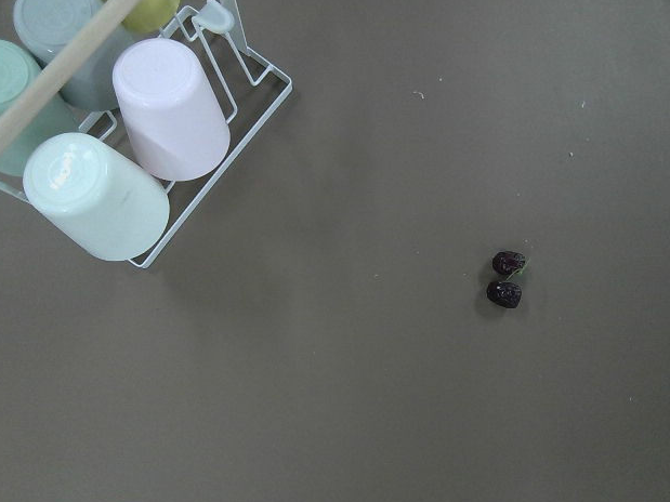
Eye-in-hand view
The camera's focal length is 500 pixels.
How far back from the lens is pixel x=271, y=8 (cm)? 50.7 cm.
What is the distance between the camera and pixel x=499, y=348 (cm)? 46.5 cm.
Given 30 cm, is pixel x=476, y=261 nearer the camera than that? No.
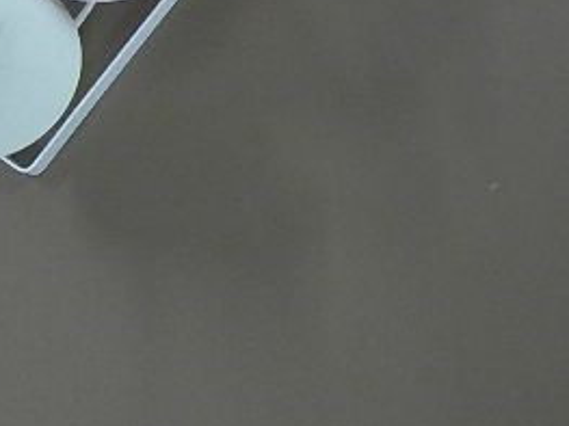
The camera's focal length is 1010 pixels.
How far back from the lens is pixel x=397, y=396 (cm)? 46.2 cm.
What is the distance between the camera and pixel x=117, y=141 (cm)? 48.3 cm.
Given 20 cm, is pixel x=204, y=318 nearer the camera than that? No.
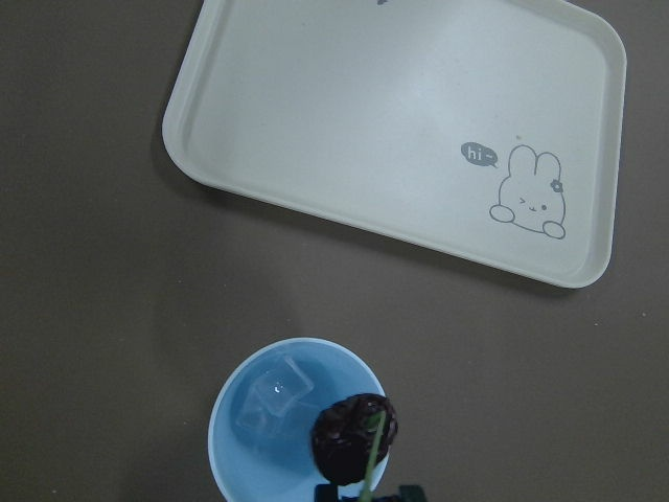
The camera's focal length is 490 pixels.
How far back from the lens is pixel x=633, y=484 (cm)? 32.0 cm.
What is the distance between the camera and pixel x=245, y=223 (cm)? 29.2 cm.
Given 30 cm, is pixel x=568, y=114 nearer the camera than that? No.
